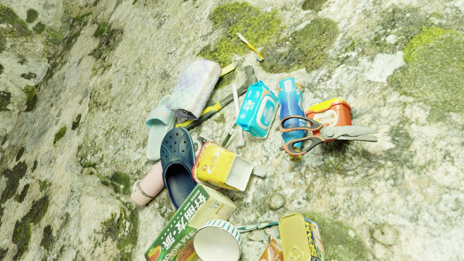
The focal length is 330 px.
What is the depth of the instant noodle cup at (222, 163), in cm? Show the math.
Edges: (196, 158), (248, 179)
Real size ≈ 14.5 cm
Size in the image = √((248 - 196)² + (179 - 158)²) = 56 px
Distance = focal length · real size / size in the image = 330 · 14.5 / 56 = 85.4 cm
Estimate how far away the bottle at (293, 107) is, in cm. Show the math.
Edges: (288, 77), (296, 161)
Real size ≈ 20.9 cm
Size in the image = √((296 - 288)² + (161 - 77)²) = 84 px
Distance = focal length · real size / size in the image = 330 · 20.9 / 84 = 82.1 cm
